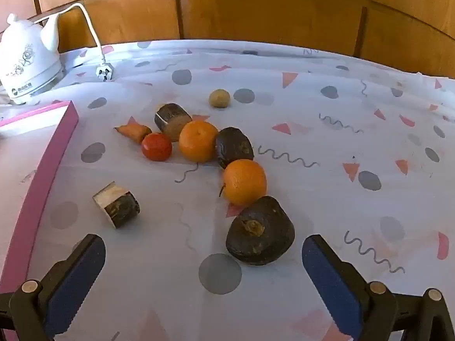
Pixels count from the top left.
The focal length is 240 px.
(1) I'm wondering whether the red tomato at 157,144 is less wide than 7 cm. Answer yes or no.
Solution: Yes.
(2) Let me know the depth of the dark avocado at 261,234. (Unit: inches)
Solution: 6.0 in.
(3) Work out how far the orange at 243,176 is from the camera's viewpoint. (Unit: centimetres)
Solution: 18.1 cm.
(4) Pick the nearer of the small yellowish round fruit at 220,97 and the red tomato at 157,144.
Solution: The red tomato.
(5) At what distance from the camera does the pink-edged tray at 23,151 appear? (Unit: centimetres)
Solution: 26.1 cm.
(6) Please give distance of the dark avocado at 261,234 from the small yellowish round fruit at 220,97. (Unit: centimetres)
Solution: 19.9 cm.
